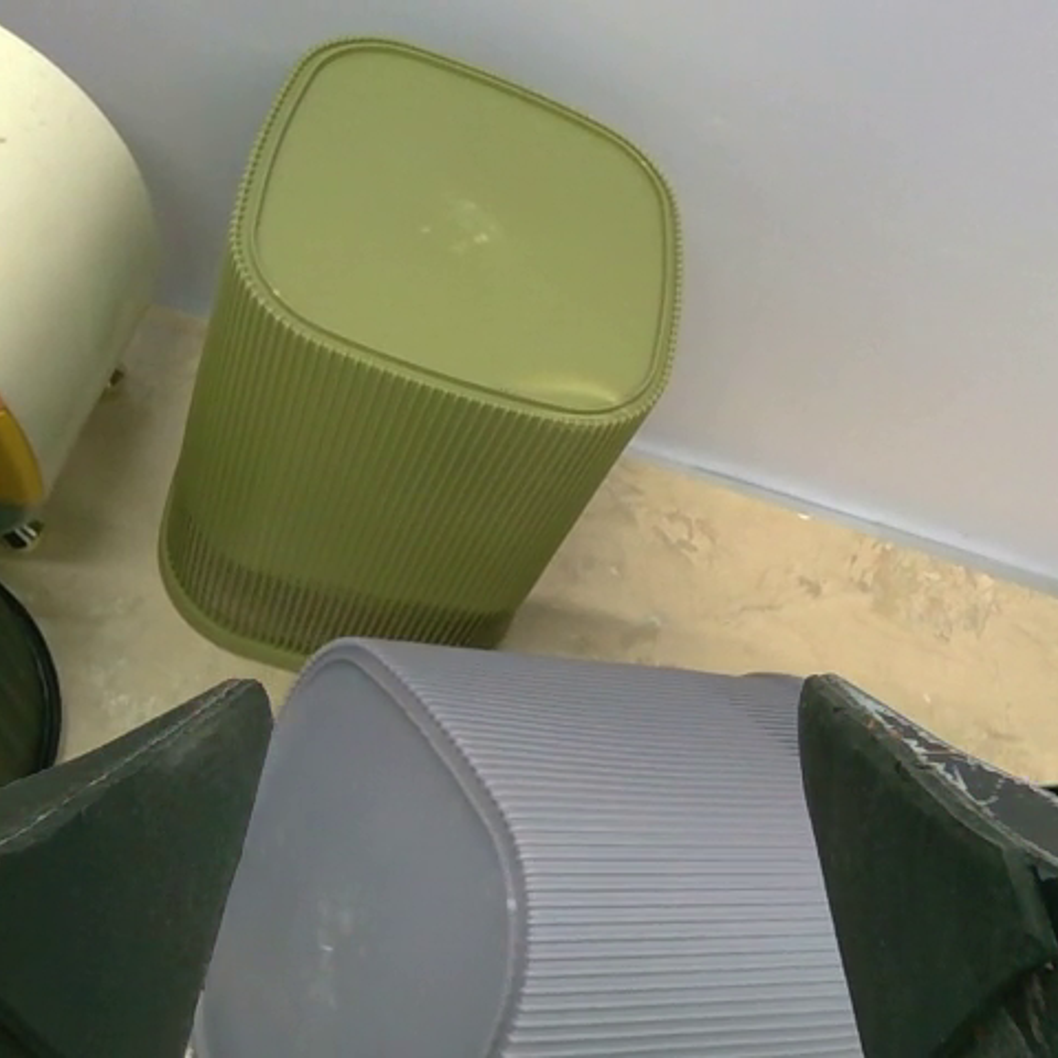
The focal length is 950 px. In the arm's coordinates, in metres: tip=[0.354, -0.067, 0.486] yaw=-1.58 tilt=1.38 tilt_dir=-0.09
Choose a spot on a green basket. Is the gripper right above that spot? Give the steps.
Green basket: at (437, 358)
Going straight down, the gripper lands at: (240, 973)
Gap right in the image ~ 0.013 m
Gap up in the image ~ 0.204 m
Image right, in the arm's axes = (cos(yaw), sin(yaw)) = (cos(-1.58), sin(-1.58)) = (-0.009, -1.000)
Image up, in the arm's axes = (-sin(yaw), cos(yaw)) = (1.000, -0.009)
Move = gap right * image right + gap up * image up = 0.013 * (-0.009, -1.000) + 0.204 * (1.000, -0.009) = (0.204, -0.015) m
Goal = tip + move = (0.354, -0.067) + (0.204, -0.015) = (0.558, -0.082) m
Length of the move = sqrt(0.204**2 + (-0.015)**2) = 0.205 m
Lined up (within 0.02 m)? 0.205 >= 0.02, so no
